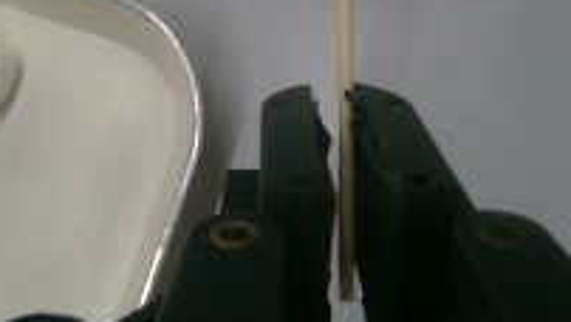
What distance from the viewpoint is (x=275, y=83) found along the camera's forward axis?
5.76 inches

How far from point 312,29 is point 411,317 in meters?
0.084

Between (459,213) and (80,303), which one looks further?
(80,303)

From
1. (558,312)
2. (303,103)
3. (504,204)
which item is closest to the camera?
(558,312)

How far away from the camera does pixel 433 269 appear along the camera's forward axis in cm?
7.8

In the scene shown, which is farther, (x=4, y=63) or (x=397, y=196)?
(x=4, y=63)

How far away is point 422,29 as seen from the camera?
0.144 m

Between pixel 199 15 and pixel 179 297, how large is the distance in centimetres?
10.0

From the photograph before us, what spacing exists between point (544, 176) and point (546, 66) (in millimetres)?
25

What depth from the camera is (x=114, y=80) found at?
0.479 feet

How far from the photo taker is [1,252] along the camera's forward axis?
147 mm

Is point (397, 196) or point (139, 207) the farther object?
point (139, 207)

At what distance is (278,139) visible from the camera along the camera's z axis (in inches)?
3.53

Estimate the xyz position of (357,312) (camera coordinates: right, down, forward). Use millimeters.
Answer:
(16, 34, 143)

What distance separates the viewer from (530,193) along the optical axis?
0.465 feet

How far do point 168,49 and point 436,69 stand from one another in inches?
2.45

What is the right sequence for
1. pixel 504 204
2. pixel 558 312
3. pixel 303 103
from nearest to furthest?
pixel 558 312 → pixel 303 103 → pixel 504 204

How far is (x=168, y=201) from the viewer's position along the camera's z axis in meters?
0.143

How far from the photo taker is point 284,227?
0.078 meters

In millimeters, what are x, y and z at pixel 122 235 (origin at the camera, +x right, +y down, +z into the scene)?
(-38, 17, 146)

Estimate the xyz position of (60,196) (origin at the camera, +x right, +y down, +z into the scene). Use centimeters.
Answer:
(-5.4, 0.8, 14.7)

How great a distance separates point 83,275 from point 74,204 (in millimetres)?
17

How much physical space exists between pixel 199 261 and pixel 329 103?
0.276ft
